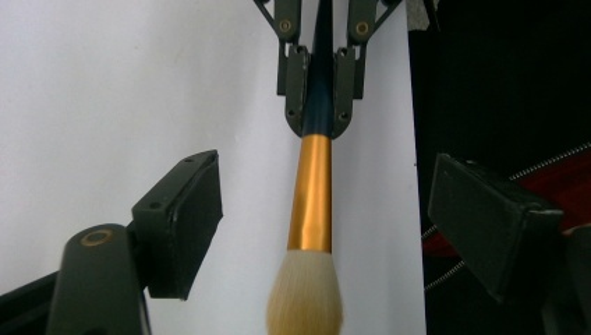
grip width for the gold ferrule	1.4 centimetres
the gold ferrule overall length	4.4 centimetres
depth at the gold ferrule	10.9 centimetres
